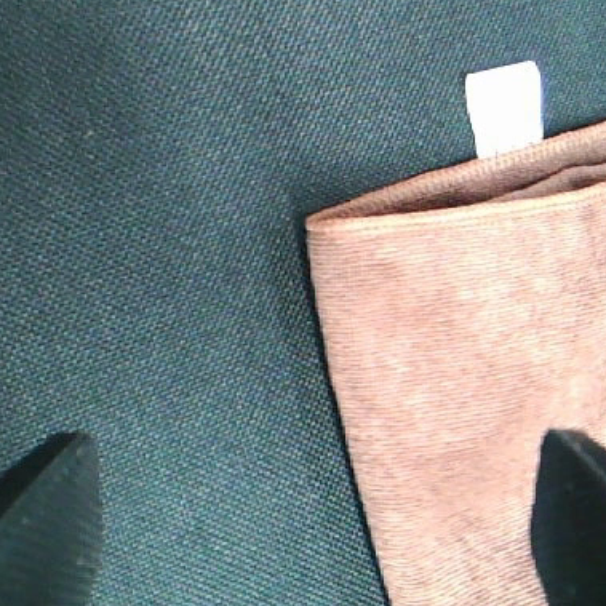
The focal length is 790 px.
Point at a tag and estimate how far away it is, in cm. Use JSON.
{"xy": [502, 107], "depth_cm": 26.2}
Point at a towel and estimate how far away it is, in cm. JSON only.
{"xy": [560, 394], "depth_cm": 25.6}
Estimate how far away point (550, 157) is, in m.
0.268
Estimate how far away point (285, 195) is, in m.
0.234
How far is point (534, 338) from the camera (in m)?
0.251
